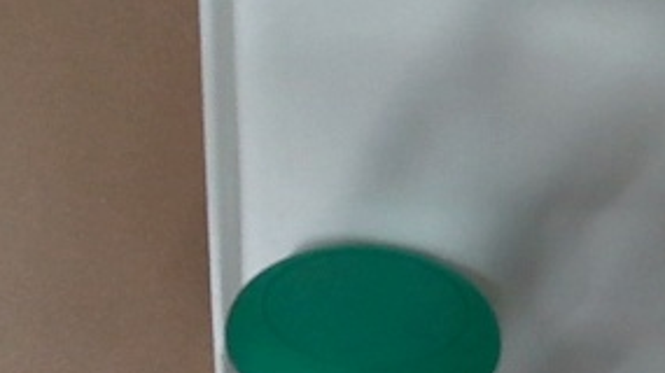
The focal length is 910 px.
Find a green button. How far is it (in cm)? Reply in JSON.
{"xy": [365, 339], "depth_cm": 16.2}
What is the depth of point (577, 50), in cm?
16.7
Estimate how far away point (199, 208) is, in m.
0.23
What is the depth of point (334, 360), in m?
0.16
